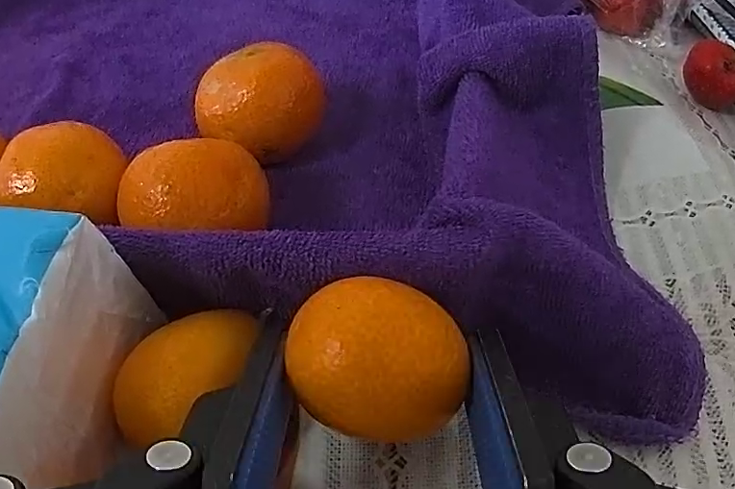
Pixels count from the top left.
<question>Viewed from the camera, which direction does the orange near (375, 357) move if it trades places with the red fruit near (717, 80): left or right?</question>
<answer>right</answer>
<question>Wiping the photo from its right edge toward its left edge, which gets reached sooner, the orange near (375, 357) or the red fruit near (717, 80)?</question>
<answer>the red fruit</answer>
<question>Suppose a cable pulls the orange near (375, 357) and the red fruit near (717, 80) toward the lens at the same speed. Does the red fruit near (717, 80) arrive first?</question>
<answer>no</answer>
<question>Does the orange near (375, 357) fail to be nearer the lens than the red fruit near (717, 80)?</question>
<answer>no</answer>
